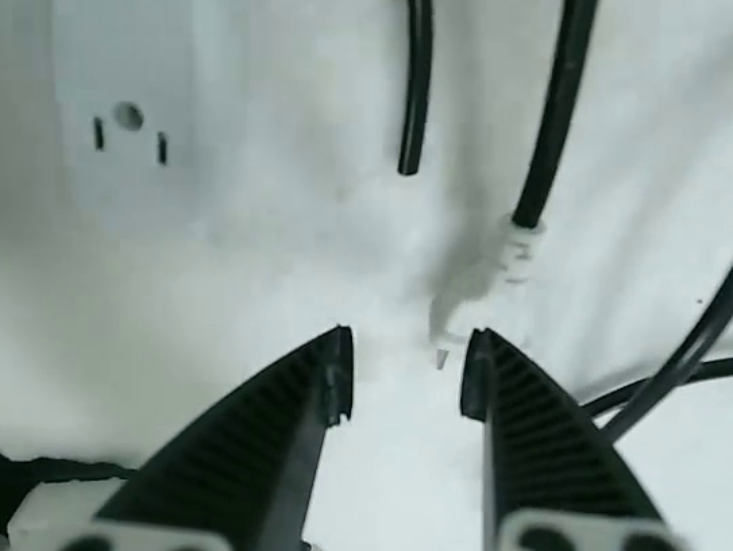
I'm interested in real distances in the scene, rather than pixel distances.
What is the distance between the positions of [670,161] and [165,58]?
9.7 centimetres

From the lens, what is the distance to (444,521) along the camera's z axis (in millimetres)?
200

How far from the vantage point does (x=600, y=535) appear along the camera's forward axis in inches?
2.96

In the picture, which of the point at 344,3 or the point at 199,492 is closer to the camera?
the point at 199,492

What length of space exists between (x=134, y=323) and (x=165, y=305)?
12 millimetres

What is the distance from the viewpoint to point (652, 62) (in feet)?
0.358

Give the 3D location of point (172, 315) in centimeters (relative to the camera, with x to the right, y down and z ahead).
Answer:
(-5.2, 1.1, 16.4)

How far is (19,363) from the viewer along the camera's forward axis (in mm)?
183

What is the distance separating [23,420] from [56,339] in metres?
0.043

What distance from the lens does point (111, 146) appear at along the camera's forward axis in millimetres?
115

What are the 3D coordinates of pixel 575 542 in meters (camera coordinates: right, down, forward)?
(0.026, 0.033, 0.074)

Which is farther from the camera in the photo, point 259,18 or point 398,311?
point 398,311

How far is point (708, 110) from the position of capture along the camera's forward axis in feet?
0.370

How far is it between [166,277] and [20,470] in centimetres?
10.8

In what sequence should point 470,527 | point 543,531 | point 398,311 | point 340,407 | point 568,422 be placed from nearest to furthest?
point 543,531
point 568,422
point 340,407
point 398,311
point 470,527

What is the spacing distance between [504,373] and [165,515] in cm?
6.2

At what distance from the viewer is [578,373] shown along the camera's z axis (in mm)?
156

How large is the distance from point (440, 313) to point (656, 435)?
0.073 metres

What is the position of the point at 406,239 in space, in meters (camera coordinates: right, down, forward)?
(0.009, -0.008, 0.141)

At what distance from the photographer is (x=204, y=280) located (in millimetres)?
156

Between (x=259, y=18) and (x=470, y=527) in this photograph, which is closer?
(x=259, y=18)

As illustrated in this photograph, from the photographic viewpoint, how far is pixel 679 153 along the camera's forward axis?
0.119 m

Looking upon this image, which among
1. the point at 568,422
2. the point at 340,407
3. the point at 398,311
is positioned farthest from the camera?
the point at 398,311
